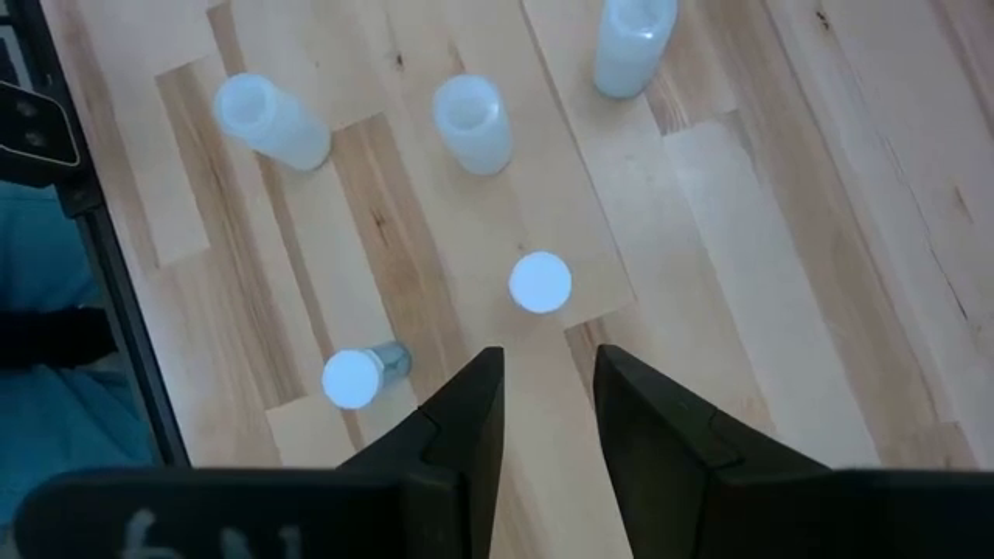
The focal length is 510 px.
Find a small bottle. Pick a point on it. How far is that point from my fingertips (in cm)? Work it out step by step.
Where the fingertips would meet: pixel (550, 373), depth ≈ 10.9 cm
Small bottle: pixel (260, 114), depth ≈ 23.4 cm
Ahead = object depth - fingertip depth = 23.4 - 10.9 = 12.5 cm
Right of the fingertips ≈ -12.4 cm
Down from the fingertips ≈ -10.0 cm
Total distance = √(ahead² + right² + down²) = √(12.5² + (-12.4)² + (-10.0)²) = 20.2 cm
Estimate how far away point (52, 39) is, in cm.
31.2
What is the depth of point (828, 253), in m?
0.267
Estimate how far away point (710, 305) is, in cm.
27.2
